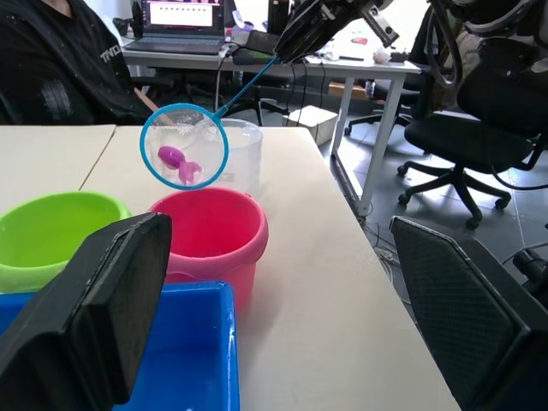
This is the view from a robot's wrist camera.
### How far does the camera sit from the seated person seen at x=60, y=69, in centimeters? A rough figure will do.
The distance between the lens and the seated person seen at x=60, y=69 is 91 centimeters.

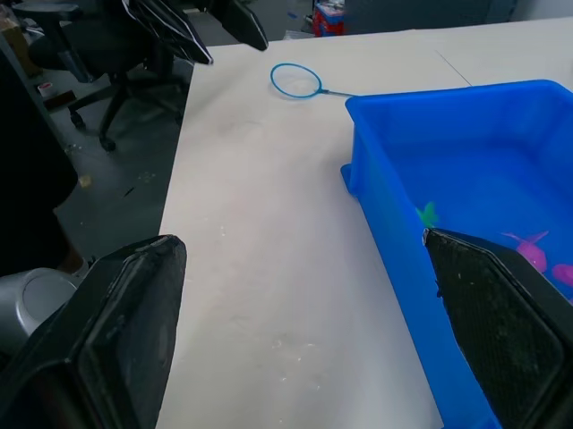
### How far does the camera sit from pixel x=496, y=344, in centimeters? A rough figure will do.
The distance between the lens and pixel x=496, y=344 is 7 centimeters.

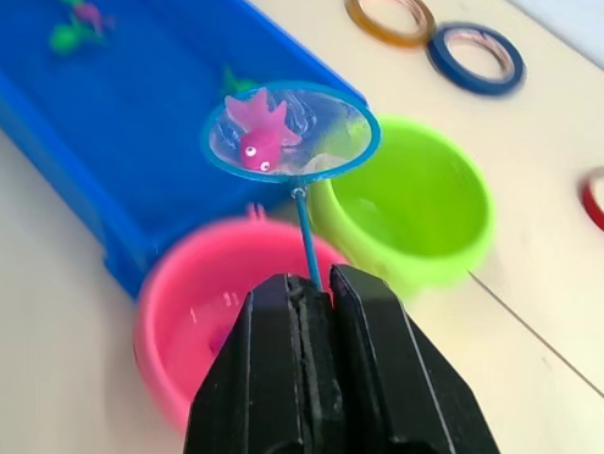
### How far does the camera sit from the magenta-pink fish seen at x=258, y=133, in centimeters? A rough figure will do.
The distance between the lens and the magenta-pink fish seen at x=258, y=133 is 21 centimeters.

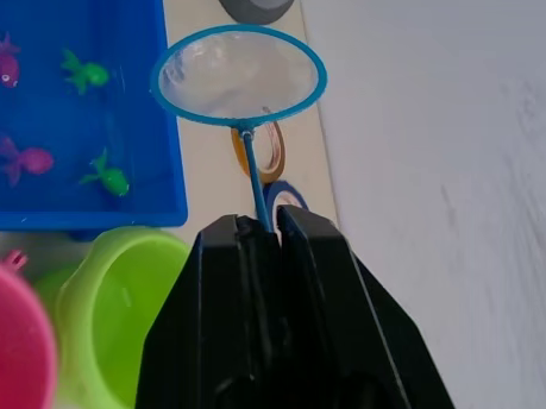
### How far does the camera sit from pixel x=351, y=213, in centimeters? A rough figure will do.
The distance between the lens and pixel x=351, y=213 is 68 centimeters.

